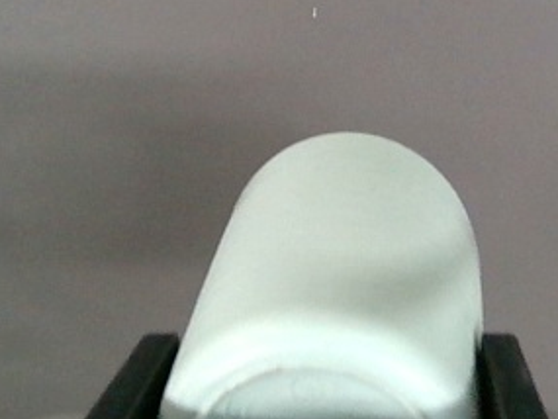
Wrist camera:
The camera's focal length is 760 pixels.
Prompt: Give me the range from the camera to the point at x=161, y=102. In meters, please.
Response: 0.429 meters from the camera.

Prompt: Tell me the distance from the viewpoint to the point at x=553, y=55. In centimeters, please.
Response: The camera is 38.7 centimeters from the point at x=553, y=55.

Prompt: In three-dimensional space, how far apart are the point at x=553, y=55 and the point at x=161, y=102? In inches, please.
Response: It comes to 8.5 inches.

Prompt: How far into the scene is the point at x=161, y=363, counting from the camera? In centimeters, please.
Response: Its depth is about 15.4 centimeters.

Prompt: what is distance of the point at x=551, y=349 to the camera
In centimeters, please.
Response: Around 46.1 centimeters.

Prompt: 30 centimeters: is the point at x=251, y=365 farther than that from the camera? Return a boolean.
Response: false

